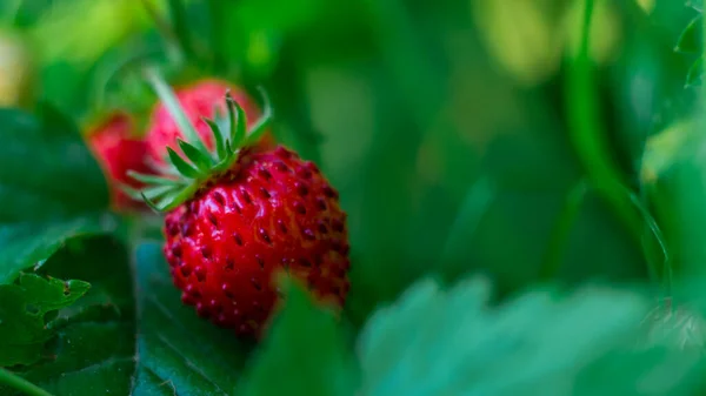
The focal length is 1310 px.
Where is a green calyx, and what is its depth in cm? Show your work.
Pixel: (197, 149)
Opposite edges: (138, 199), (262, 89)
Size in pixels = sqrt((262 - 138)**2 + (199 - 89)**2) = 166 px
Real size ~ 1.3 cm
Depth = focal length * real size / size in pixels = 1310 * 1.3 / 166 = 10.3 cm
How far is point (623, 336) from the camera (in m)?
0.071
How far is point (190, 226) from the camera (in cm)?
10.1
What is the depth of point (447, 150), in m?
0.149
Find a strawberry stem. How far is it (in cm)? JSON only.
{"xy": [173, 106], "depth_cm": 11.0}
